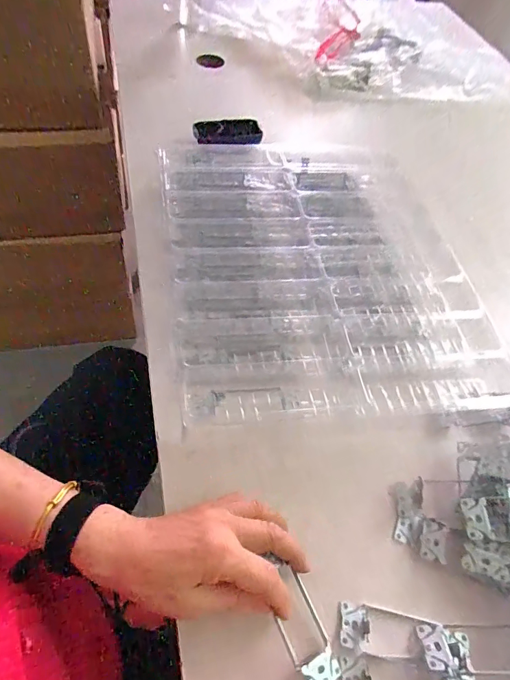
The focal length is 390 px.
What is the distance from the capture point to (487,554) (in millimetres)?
335

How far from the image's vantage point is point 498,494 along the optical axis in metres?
0.36

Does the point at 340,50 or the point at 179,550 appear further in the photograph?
the point at 340,50

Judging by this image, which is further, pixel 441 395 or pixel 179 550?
pixel 441 395

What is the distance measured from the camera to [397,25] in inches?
34.99

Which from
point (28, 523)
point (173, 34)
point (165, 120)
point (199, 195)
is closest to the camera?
point (28, 523)

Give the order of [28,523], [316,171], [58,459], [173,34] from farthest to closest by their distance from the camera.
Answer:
1. [173,34]
2. [316,171]
3. [58,459]
4. [28,523]

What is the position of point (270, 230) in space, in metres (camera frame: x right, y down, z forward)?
(0.014, -0.129, 0.512)

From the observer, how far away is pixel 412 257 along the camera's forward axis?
544mm

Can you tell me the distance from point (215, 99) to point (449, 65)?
485mm

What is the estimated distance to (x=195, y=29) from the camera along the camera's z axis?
890 millimetres

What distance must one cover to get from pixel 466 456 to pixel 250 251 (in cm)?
31.6

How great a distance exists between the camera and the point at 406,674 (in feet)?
0.95

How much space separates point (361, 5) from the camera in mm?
978

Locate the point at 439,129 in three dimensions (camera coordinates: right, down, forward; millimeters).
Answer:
(335, -380, 838)

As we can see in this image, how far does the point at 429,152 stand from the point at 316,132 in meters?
0.22

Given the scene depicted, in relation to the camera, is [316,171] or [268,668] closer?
[268,668]

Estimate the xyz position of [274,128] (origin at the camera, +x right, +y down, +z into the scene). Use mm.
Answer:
(27, -381, 794)

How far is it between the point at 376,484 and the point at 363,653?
0.14 m

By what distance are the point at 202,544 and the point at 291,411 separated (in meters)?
0.16

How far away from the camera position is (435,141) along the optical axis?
83.9 cm

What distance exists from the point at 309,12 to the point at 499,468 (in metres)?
1.03

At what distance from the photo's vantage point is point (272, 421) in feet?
1.25
